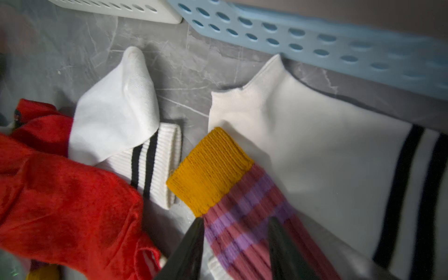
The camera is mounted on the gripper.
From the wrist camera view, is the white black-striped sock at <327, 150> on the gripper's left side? No.
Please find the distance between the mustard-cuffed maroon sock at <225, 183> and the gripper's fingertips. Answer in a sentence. From the fingertips, the distance to the mustard-cuffed maroon sock at <225, 183> comes to 0.026 m.
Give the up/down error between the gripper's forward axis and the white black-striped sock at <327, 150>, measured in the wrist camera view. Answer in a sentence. According to the wrist camera, the white black-striped sock at <327, 150> sits relative to the claw's center line at 0.031 m up.
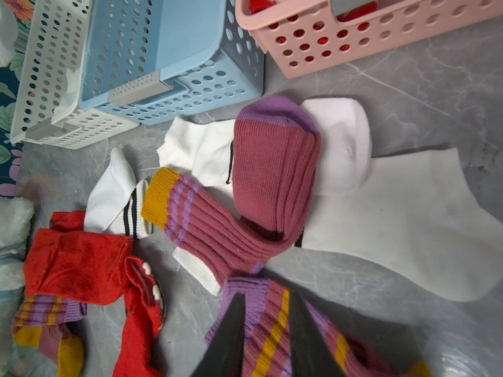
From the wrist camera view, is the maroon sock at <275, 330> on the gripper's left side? No.
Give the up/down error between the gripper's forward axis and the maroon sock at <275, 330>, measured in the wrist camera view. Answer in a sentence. According to the wrist camera, the maroon sock at <275, 330> sits relative to the claw's center line at 0.094 m down.
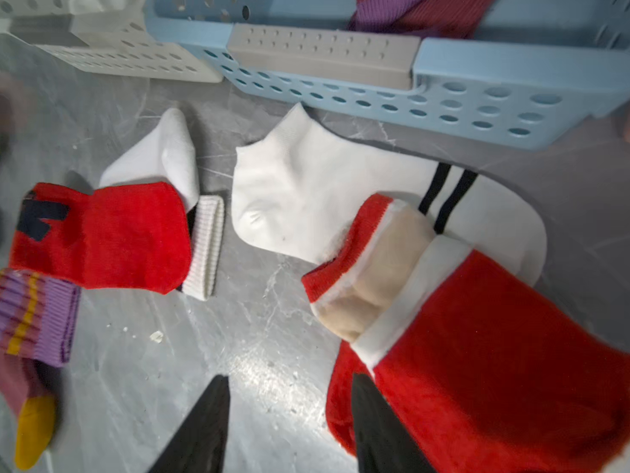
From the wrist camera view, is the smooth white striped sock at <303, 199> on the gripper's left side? No.
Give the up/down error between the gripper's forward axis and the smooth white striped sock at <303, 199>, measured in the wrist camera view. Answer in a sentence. According to the wrist camera, the smooth white striped sock at <303, 199> sits relative to the claw's center line at 0.018 m up.
